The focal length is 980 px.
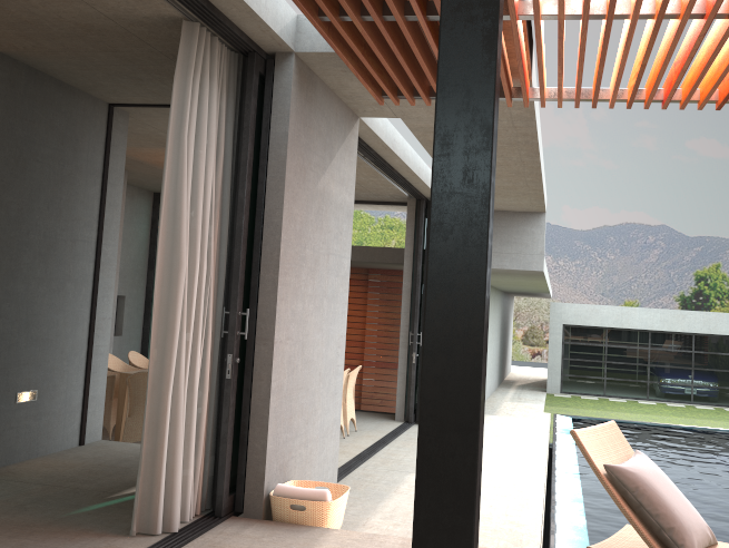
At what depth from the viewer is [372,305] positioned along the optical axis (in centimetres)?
1901

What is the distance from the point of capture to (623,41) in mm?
5152

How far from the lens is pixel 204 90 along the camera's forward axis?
5834mm

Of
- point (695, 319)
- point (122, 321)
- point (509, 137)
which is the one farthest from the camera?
point (695, 319)

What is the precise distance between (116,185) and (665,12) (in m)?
5.56

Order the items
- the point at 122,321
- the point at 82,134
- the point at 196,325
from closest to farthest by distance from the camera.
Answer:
the point at 196,325 < the point at 82,134 < the point at 122,321

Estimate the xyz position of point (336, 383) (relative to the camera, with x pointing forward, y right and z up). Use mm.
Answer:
(8136, -232, -891)

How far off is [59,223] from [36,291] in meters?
0.61

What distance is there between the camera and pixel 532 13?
15.6 ft

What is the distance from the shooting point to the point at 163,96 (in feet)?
26.2

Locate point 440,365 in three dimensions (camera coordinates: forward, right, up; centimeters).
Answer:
(203, 15, -18)

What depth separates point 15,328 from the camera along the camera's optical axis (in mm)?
7208

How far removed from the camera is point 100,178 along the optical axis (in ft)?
27.5

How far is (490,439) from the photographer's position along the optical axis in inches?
523

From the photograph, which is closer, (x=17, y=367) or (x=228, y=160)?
(x=228, y=160)

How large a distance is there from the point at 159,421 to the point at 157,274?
824 millimetres

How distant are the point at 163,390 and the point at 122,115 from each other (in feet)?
12.9

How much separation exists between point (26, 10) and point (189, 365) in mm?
2324

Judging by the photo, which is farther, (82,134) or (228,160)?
(82,134)

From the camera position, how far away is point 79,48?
651 cm

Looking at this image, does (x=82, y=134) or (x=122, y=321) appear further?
(x=122, y=321)

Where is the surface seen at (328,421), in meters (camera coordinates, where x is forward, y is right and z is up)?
(7.93, -0.29, -1.17)

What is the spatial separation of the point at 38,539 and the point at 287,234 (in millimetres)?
2367
